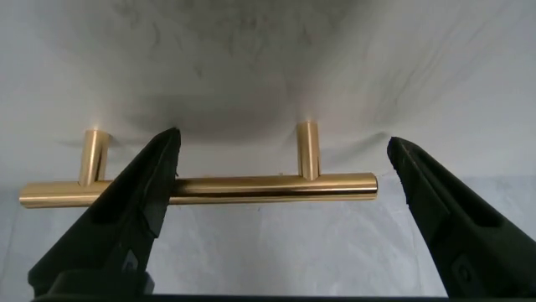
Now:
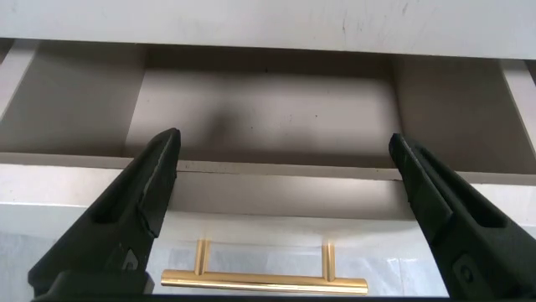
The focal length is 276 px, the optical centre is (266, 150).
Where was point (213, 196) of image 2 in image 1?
out of view
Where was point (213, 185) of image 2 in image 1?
out of view
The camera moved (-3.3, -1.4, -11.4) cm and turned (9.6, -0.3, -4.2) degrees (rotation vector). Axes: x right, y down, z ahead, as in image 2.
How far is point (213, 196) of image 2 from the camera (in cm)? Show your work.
Match in image 1: out of view, so can't triangulate
Depth ≈ 14.6 cm
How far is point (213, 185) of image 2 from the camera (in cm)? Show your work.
Match in image 1: out of view, so can't triangulate
Depth ≈ 14.7 cm
